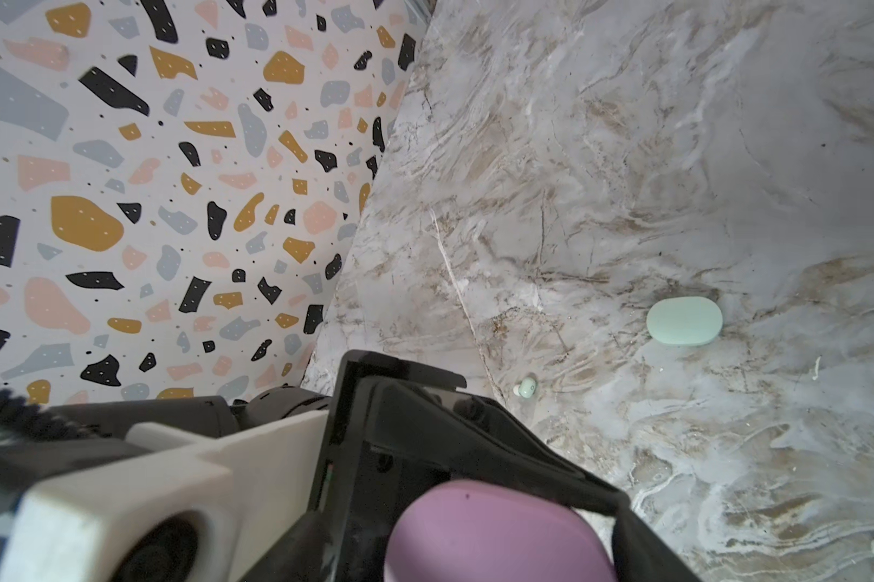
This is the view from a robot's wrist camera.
Does the closed mint case @ (685, 321) fit in 3cm of space side to side?
[A] No [B] Yes
Answer: A
which of the pink charging case @ (499, 562) and the closed mint case @ (685, 321) does the camera see from farther away
[A] the pink charging case [B] the closed mint case
Answer: B
